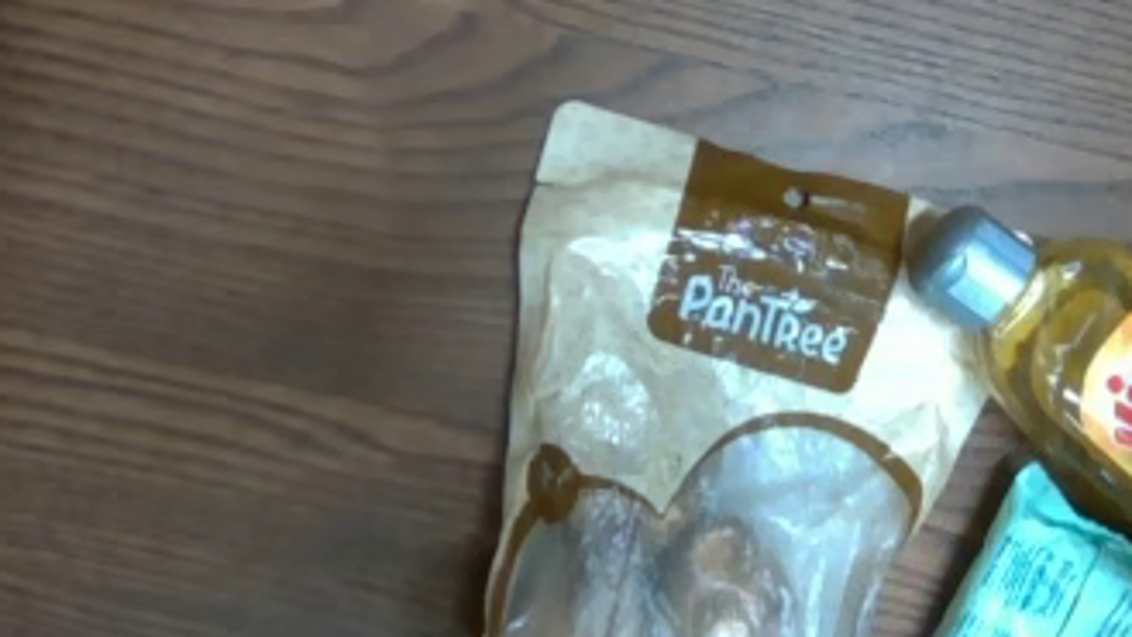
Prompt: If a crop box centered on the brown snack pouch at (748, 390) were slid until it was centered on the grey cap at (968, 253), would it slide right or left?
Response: Right

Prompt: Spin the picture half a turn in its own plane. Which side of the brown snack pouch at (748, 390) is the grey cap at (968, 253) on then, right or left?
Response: Left

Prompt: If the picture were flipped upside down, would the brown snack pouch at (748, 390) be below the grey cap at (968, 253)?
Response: No

